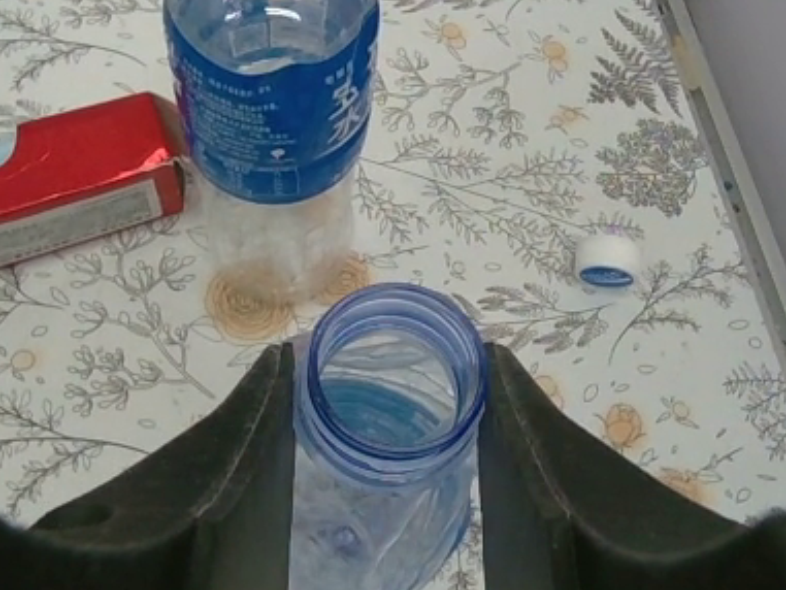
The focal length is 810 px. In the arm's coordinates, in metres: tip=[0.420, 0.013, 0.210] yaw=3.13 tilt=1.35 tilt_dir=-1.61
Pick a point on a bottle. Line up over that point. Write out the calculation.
Bottle: pixel (269, 7)
Going straight down, the gripper lands at: (390, 376)
Gap right in the picture ≈ -0.031 m
Gap up in the picture ≈ 0.103 m
Picture right, in the arm's axes = (cos(yaw), sin(yaw)) = (cos(3.13), sin(3.13)) = (-1.000, 0.012)
Picture up, in the arm's axes = (-sin(yaw), cos(yaw)) = (-0.012, -1.000)
Move = gap right × picture right + gap up × picture up = -0.031 × (-1.000, 0.012) + 0.103 × (-0.012, -1.000) = (0.030, -0.103) m
Target = tip + move = (0.420, 0.013) + (0.030, -0.103) = (0.450, -0.090) m
Distance to move = √(0.030² + (-0.103)²) = 0.107 m
Lined up before the move (within 0.02 m)? 0.107 ≥ 0.02, so no
